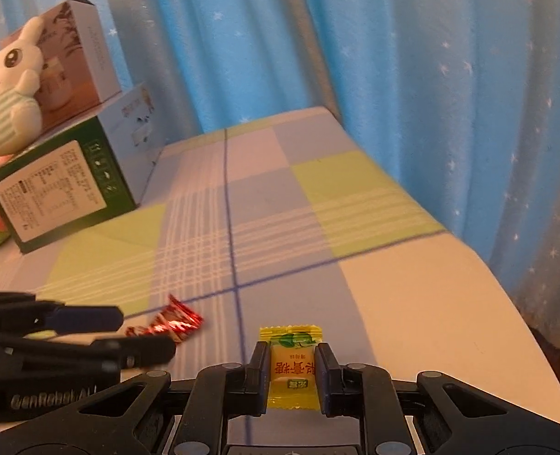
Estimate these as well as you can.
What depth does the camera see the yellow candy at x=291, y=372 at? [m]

It's 0.130 m away.

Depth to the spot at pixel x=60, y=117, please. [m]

Roughly 0.428 m.

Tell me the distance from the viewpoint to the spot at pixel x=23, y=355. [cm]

Approximately 10.3 cm.

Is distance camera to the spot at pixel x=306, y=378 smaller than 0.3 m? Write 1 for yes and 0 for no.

1

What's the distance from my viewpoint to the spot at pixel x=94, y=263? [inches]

I'd say 12.6 in.

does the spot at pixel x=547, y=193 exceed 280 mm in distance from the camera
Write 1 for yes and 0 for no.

1

